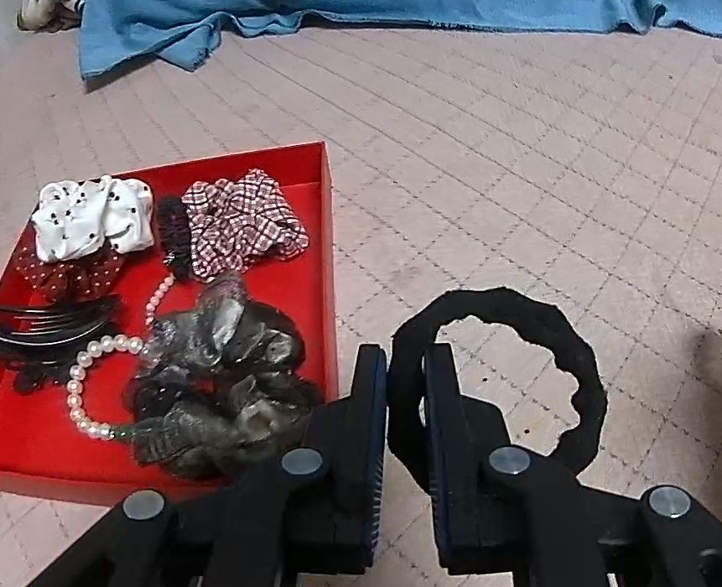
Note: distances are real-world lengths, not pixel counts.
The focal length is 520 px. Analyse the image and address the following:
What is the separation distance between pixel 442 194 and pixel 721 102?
294 millimetres

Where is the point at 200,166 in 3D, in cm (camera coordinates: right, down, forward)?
(-11.5, -8.7, 34.7)

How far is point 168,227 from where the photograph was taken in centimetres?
30.9

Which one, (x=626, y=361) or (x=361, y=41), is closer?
(x=626, y=361)

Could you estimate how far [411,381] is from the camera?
4.53 inches

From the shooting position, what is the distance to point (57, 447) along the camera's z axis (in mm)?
250

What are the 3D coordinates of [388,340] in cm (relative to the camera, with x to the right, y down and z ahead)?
(1.5, 2.6, 27.9)

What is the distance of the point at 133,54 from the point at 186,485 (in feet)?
1.694

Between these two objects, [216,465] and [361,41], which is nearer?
[216,465]

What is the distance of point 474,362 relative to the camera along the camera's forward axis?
0.264 metres

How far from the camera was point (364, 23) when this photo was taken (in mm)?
531

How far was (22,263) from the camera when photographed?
30.1cm

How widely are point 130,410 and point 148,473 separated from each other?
0.040 metres

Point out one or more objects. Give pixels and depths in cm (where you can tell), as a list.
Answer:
- red tray [319, 200]
- pink quilted bed [578, 168]: 34.4 cm
- black scalloped hair ring [498, 377]
- pearl bracelet [91, 377]
- white dotted scrunchie [91, 220]: 27.5 cm
- red checked scrunchie [241, 220]: 30.4 cm

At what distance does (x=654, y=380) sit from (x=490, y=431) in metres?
0.194

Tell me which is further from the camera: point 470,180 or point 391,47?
point 391,47

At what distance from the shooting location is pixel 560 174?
34.3 cm

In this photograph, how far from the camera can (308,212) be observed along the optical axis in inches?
13.60
